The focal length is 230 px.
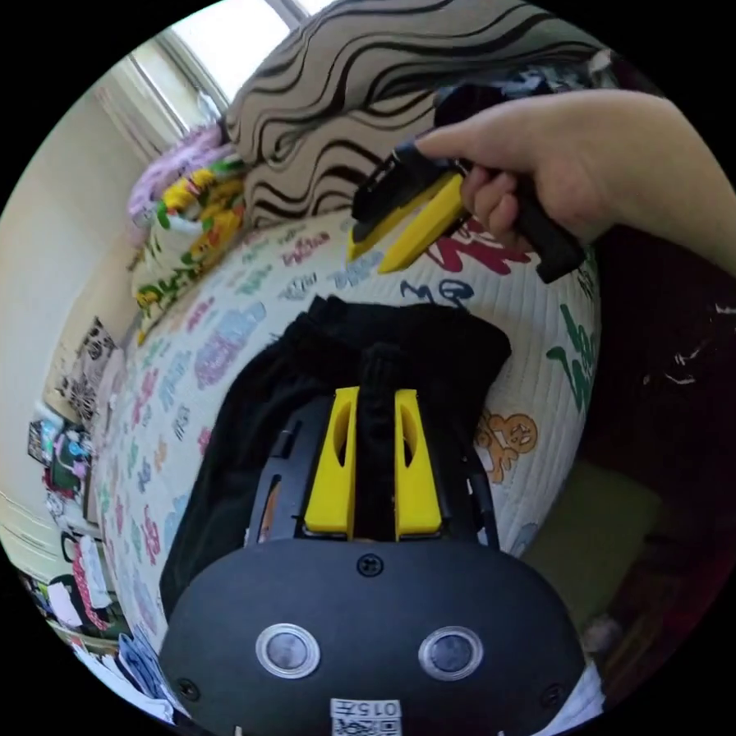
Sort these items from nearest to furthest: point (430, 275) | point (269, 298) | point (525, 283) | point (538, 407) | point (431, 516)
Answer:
point (431, 516) < point (538, 407) < point (525, 283) < point (430, 275) < point (269, 298)

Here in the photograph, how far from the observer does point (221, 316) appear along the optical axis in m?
0.494

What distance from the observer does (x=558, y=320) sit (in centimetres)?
20.3

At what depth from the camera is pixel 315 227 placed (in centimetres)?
53.8

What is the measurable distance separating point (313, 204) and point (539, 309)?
61.9 cm

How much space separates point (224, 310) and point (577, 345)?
67.5 centimetres

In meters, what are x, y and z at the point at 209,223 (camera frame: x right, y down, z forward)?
(-0.603, -0.560, 0.660)

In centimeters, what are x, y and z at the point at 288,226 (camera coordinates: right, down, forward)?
(-25.0, -44.6, 62.8)

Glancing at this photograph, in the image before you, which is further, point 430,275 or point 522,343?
point 430,275

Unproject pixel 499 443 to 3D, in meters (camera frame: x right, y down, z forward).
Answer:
(0.114, 0.064, 0.174)

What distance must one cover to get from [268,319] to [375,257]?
21.6 centimetres

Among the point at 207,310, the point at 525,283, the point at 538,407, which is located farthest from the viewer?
the point at 207,310

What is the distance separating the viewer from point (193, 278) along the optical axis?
2.664 ft

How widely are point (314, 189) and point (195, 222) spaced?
1.714ft

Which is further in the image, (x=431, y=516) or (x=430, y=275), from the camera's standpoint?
(x=430, y=275)

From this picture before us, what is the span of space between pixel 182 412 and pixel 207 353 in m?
0.137

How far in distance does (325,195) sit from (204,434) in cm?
60.9

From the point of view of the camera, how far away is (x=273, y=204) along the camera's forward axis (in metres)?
0.605

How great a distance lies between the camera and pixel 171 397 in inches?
17.15

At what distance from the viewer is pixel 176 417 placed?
0.385 m

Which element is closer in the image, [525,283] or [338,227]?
[525,283]

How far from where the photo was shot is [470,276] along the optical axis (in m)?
0.264

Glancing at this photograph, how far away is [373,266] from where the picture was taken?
0.346 metres
